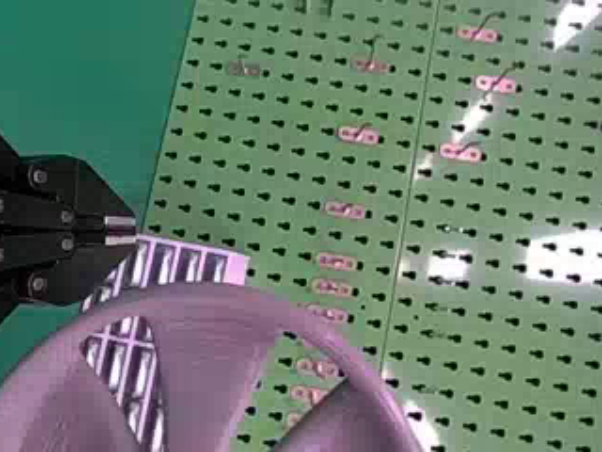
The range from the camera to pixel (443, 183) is 77.7 centimeters.
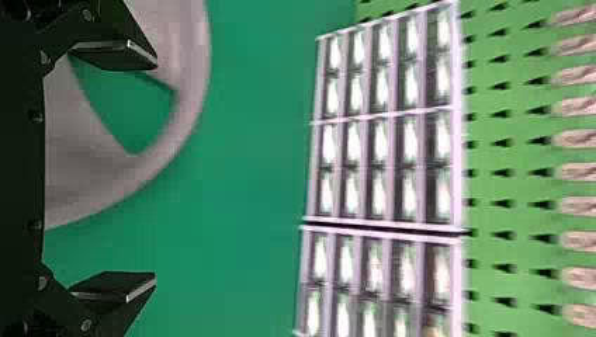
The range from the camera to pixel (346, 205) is 45.9 centimeters.
